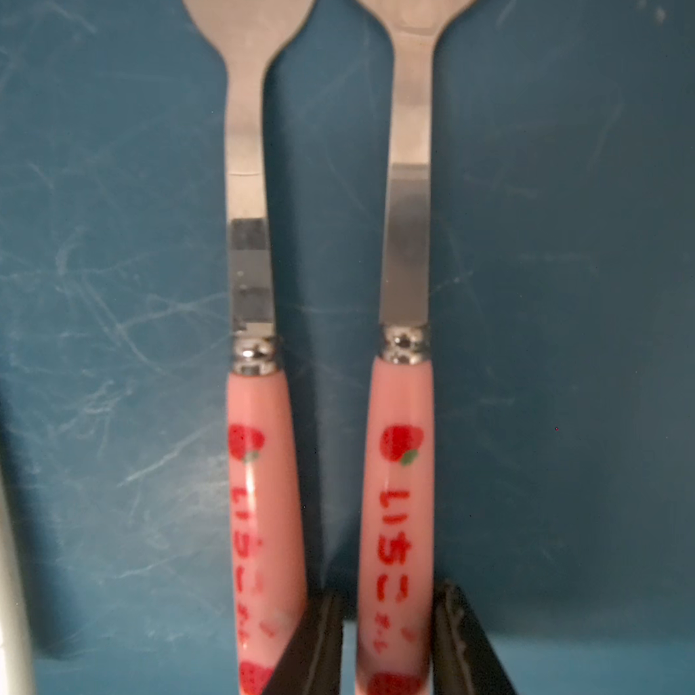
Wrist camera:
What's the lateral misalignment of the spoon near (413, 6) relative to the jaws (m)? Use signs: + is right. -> 0.003
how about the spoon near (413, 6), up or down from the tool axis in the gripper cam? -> up
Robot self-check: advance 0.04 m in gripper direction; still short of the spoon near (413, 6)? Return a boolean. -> False
